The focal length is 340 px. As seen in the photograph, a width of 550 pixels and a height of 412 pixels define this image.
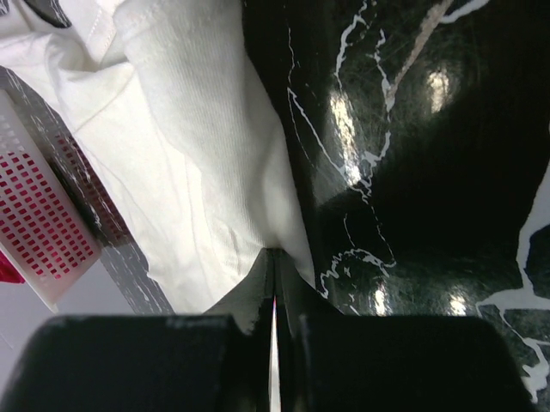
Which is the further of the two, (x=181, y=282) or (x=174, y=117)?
(x=181, y=282)

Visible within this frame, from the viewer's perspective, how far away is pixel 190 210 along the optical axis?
0.192 m

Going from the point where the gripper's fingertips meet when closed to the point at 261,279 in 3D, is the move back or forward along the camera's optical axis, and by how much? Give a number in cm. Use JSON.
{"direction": "back", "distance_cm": 4.6}

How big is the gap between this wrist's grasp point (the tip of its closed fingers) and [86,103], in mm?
135

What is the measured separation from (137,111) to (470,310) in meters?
0.164

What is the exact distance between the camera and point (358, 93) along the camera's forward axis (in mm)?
85

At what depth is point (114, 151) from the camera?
0.659 ft

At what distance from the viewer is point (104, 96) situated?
0.175 m

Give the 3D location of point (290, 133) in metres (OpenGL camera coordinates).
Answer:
(0.004, 0.025, -0.111)

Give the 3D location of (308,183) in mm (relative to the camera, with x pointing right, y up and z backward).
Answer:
(10, 9, -117)

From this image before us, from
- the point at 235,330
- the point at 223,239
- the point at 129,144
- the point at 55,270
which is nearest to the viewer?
the point at 235,330

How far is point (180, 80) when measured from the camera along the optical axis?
0.106 meters

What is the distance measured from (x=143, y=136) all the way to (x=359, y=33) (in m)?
0.134

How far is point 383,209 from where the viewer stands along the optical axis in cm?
10.0

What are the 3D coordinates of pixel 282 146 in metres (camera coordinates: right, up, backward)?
(0.001, 0.022, -0.115)

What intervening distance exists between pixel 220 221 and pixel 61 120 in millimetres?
258

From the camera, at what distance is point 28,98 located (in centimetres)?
35.9

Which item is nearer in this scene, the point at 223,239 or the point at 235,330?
the point at 235,330

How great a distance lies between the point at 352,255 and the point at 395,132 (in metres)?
0.052

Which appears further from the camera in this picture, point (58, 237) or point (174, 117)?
point (58, 237)

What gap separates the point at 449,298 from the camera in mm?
100

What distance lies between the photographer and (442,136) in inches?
3.01

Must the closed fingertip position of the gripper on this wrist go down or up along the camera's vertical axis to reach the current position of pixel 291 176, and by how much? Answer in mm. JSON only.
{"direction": "up", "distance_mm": 31}

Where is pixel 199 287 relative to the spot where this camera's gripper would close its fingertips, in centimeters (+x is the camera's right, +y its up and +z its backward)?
(-5.6, -3.8, -9.6)

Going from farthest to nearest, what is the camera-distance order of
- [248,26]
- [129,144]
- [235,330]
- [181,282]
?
[181,282] > [129,144] > [248,26] > [235,330]

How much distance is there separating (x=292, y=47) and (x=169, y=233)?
0.551ft
